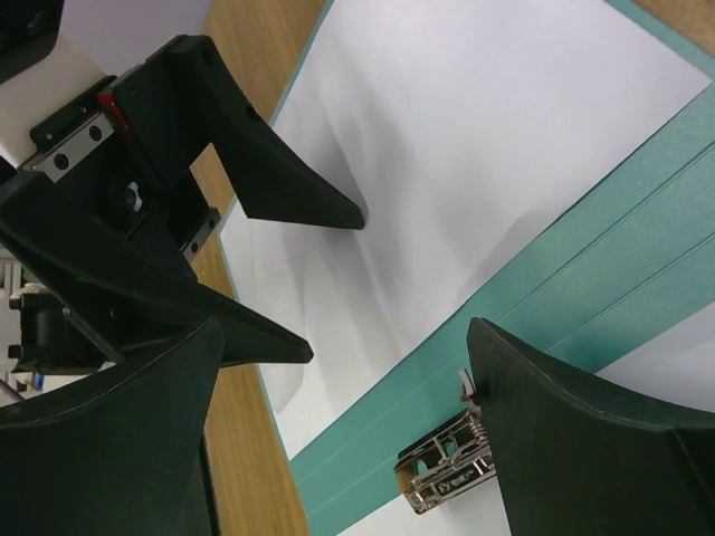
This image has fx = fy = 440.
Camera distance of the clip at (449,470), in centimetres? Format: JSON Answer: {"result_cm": 18}
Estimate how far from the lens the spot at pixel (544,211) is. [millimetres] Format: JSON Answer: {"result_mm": 165}
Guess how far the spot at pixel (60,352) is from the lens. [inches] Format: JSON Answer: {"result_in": 17}
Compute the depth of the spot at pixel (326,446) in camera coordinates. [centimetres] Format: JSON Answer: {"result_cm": 27}
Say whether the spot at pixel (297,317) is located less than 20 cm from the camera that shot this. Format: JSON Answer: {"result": false}
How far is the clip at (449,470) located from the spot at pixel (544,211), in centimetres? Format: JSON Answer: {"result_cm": 11}
